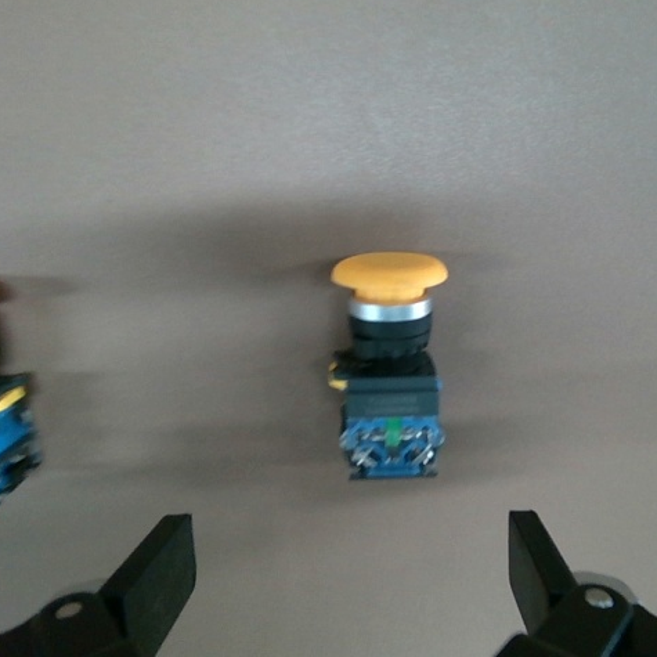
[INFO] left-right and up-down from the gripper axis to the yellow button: right by 1.1 centimetres; up by 7.4 centimetres
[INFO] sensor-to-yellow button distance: 18.2 centimetres
